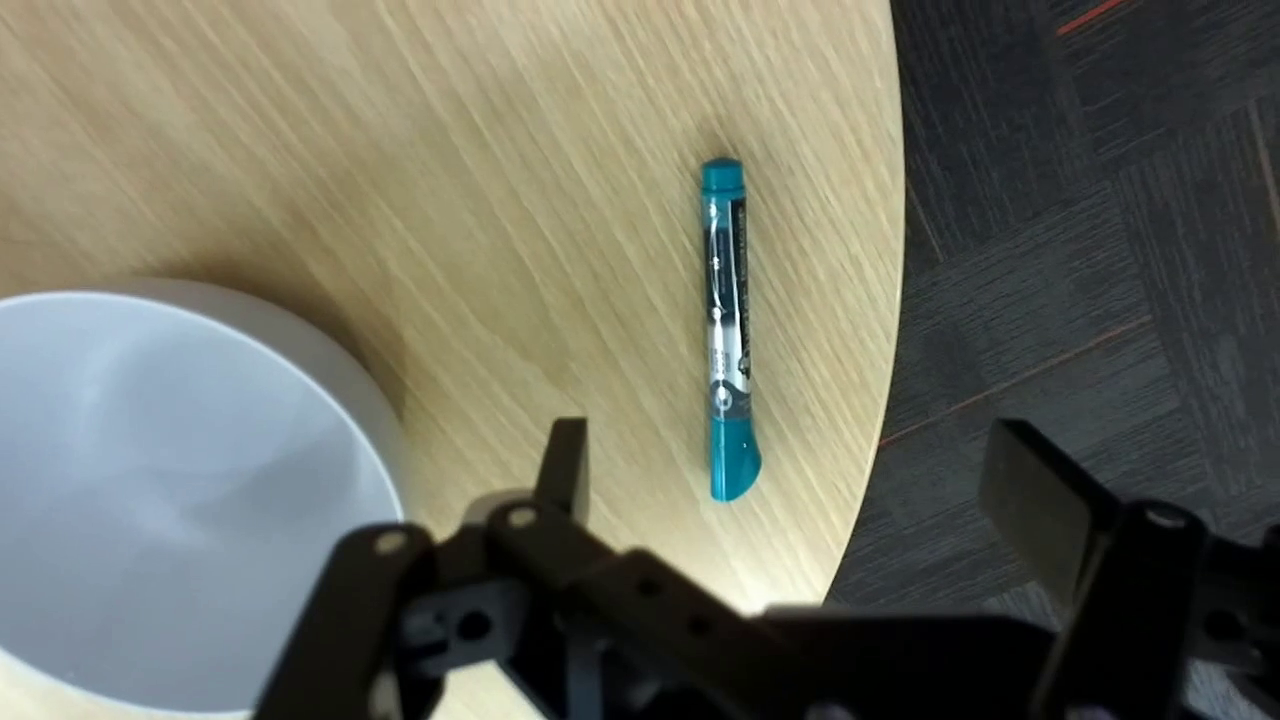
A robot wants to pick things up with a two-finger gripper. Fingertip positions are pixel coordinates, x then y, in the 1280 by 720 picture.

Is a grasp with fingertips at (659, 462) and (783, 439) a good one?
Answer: No

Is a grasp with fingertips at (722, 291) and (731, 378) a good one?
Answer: No

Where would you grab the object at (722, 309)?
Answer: [[679, 338], [774, 333]]

